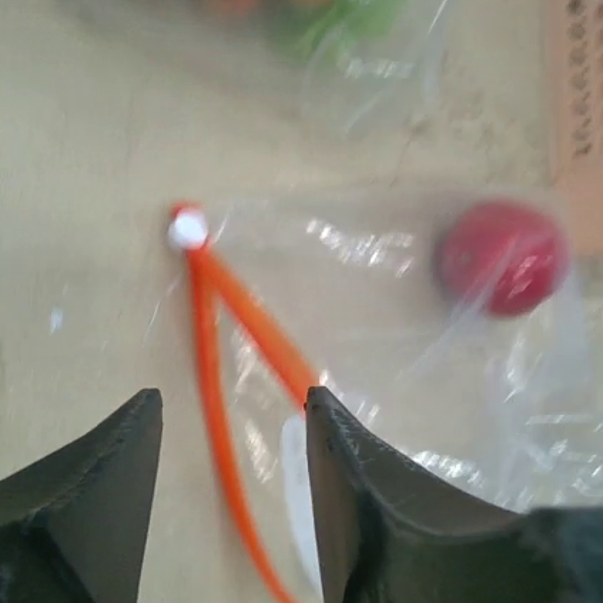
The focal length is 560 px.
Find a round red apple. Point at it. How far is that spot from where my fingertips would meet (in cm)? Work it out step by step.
Where the fingertips would meet: at (233, 399), depth ≈ 14.8 cm
Round red apple: at (505, 254), depth ≈ 31.7 cm
Ahead = object depth - fingertip depth = 31.7 - 14.8 = 16.9 cm
Right of the fingertips ≈ 14.7 cm
Down from the fingertips ≈ -5.4 cm
Total distance = √(ahead² + right² + down²) = √(16.9² + 14.7² + (-5.4)²) = 23.0 cm
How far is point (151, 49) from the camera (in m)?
0.248
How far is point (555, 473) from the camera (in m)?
0.452
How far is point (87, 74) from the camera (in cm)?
23.0
